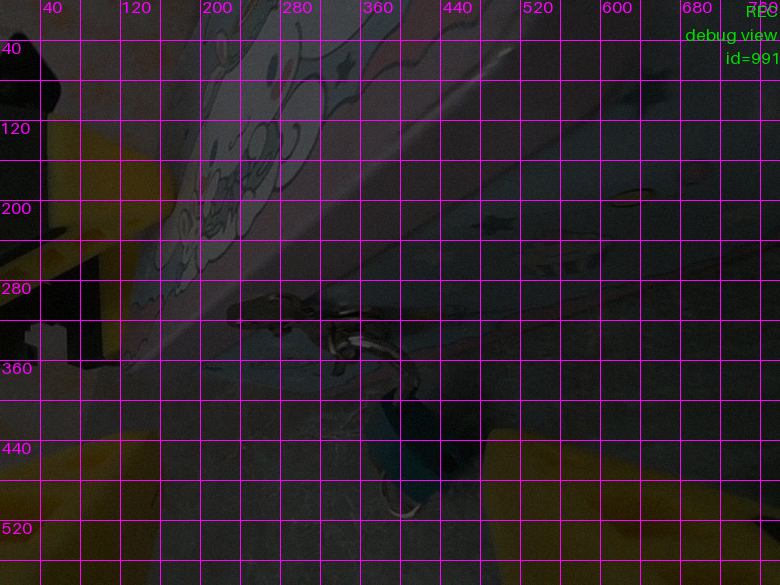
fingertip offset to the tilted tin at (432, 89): Right: 0.5 inches / up: 2.3 inches / forward: 0.0 inches.
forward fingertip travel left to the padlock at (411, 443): 1.2 inches.
